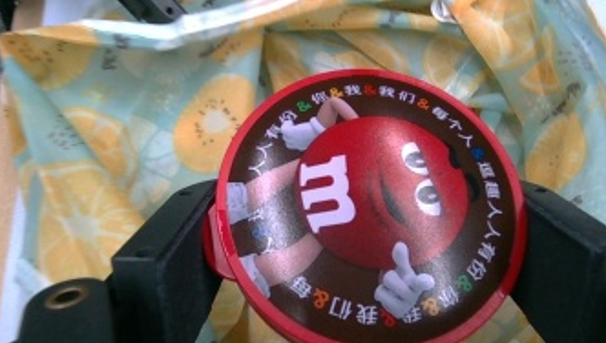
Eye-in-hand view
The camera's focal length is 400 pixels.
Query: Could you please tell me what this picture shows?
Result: A black gripper is holding a round, red-rimmed M&M's container with a red cartoon character on it, above a pale blue-green, fruit-patterned bag or sheet of material.
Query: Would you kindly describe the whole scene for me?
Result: In the foreground, two black gripper fingers hold a round container whose dark brown top shows a red M&M's character with white gloves, ringed by Chinese characters and colourful ampersands. Behind it is a crinkled, pale blue-green material, apparently an open bag, printed with yellow and orange fruit slices.
Query: Tell me how far it is between the spot at pixel (296, 93) and the bag @ (123, 139). Reply in plain English.
Result: Somewhere around 0.115 m.
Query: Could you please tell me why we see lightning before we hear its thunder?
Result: Light travels through air far faster than sound does, so the flash reaches us first.
